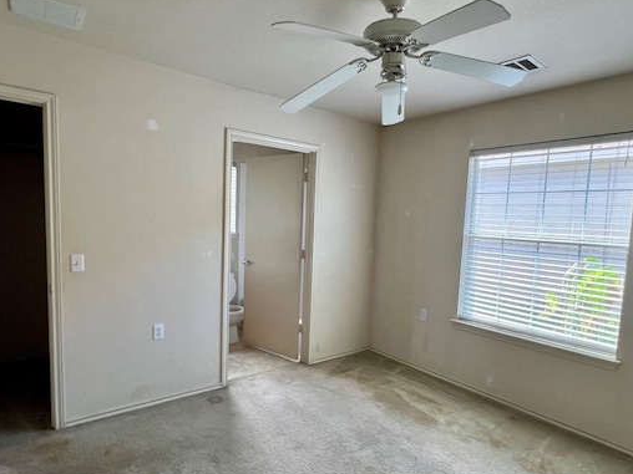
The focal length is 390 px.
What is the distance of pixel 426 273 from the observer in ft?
11.8

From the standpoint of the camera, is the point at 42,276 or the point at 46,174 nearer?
the point at 46,174

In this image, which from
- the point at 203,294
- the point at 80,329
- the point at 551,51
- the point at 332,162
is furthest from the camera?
the point at 332,162

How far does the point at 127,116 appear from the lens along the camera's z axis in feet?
8.80

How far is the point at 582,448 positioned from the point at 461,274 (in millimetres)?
1464

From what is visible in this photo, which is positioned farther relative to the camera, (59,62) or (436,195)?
(436,195)

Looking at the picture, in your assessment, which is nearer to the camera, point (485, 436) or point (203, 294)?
point (485, 436)

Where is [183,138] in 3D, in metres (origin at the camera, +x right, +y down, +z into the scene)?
(-0.95, -0.70, 2.91)

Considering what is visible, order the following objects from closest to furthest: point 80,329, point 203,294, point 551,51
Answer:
point 551,51 → point 80,329 → point 203,294

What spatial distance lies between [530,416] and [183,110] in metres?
3.38

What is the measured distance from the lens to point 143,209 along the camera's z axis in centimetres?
277

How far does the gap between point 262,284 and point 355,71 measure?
2.81m

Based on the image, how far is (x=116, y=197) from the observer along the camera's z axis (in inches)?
105

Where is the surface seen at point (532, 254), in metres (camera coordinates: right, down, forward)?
(1.62, 0.13, 2.86)

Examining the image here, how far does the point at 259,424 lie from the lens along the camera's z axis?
261cm

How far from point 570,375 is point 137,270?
3.09m

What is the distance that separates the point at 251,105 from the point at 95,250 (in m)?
1.57

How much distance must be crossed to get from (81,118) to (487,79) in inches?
92.5

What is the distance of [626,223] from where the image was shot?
2.39 m

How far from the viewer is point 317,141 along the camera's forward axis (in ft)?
11.9

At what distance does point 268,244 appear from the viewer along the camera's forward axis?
4.12 metres

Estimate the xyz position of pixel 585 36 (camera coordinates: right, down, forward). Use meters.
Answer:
(1.38, -1.03, 1.99)

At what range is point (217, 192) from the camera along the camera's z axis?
10.1 ft
